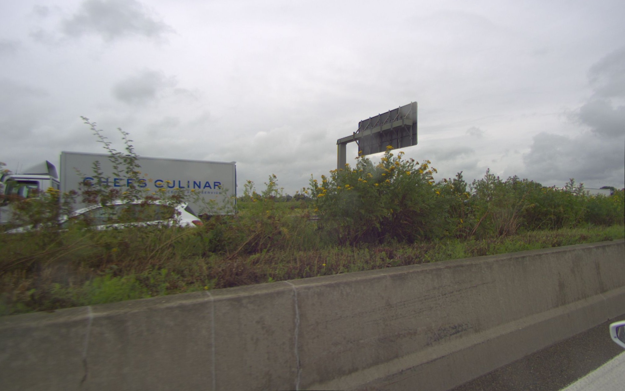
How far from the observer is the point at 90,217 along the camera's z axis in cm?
299

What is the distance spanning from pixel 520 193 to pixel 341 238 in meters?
4.64

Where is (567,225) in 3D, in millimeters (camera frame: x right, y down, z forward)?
(5701, 606, 7239)

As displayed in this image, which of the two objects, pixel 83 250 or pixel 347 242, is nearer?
pixel 83 250

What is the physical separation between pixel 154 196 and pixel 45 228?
37.2 inches

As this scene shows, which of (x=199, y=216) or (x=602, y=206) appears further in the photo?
(x=602, y=206)

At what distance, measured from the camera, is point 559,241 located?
4.61 metres

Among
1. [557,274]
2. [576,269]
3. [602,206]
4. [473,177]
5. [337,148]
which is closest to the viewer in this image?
[557,274]

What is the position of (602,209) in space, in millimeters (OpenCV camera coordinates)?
(7918, 295, 8838)

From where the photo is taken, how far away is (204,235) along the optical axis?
365 cm

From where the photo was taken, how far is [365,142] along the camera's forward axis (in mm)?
26852

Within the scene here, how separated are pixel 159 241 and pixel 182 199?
49cm

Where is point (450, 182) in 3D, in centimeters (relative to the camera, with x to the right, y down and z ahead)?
(243, -27, 575)

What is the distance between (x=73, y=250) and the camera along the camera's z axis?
2.85 meters

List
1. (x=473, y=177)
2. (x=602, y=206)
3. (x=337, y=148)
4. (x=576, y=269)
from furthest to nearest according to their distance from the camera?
(x=337, y=148) > (x=602, y=206) > (x=473, y=177) > (x=576, y=269)

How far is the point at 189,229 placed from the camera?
3.40 m

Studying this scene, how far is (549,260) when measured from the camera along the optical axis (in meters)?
3.78

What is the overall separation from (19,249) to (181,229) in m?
1.34

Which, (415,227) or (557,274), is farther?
(415,227)

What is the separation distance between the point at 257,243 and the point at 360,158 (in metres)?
2.33

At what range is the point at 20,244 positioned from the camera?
282 cm

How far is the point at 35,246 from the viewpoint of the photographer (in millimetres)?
2747

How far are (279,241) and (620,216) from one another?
11.2 m
